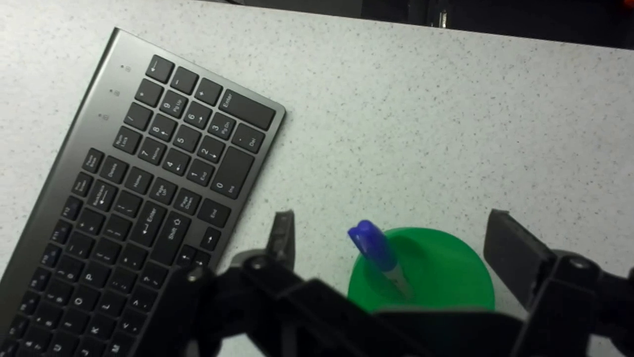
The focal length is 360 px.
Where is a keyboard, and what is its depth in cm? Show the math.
Position in the image: (141, 196)
Edges: (43, 185), (217, 264)
Apparent size = √((217 - 43)² + (264 - 185)²) = 191 px
Actual size ≈ 14.0 cm
Distance = focal length × actual size / apparent size = 360 × 14.0 / 191 = 26.4 cm
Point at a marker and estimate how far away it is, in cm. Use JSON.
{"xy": [375, 248], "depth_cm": 16.5}
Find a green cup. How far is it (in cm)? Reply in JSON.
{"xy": [448, 267], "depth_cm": 19.6}
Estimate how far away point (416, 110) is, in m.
0.28
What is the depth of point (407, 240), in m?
0.20
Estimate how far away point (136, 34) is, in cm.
28.3
